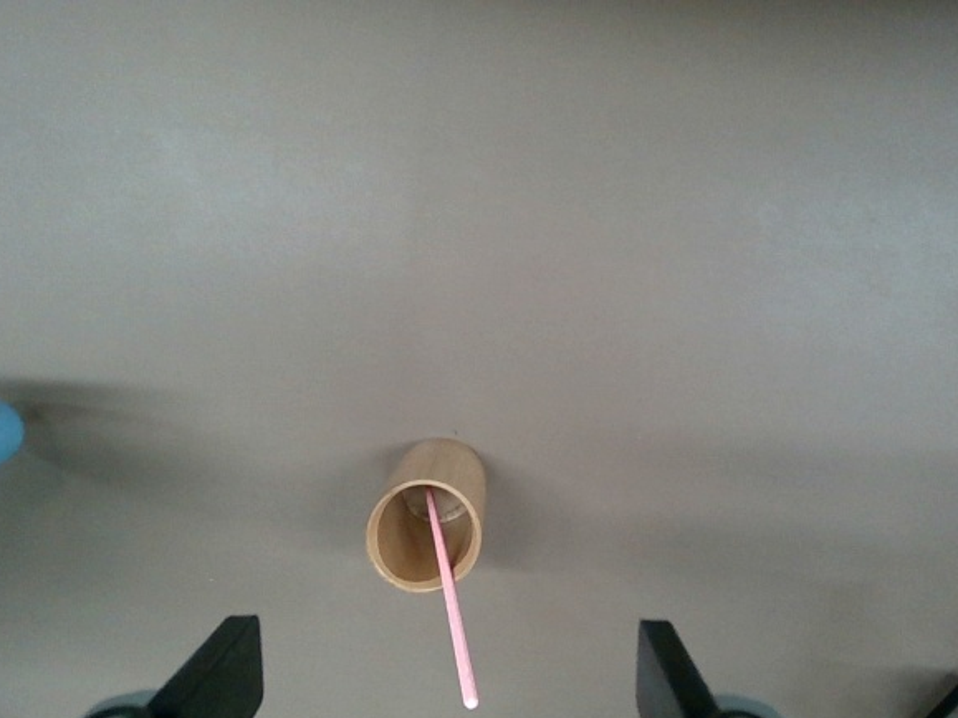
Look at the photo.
Are my finger tips less than 10 centimetres off from the tan cup at (401,546)?
Nope
Report the distance the pale-pink chopstick at (455,624) lies ahead of the fingertips along the gripper's heading. Round it.
22 centimetres from the fingertips.
Horizontal alignment with the pale-pink chopstick at (455,624) requires moving which way, left or right?
Left, no doubt.
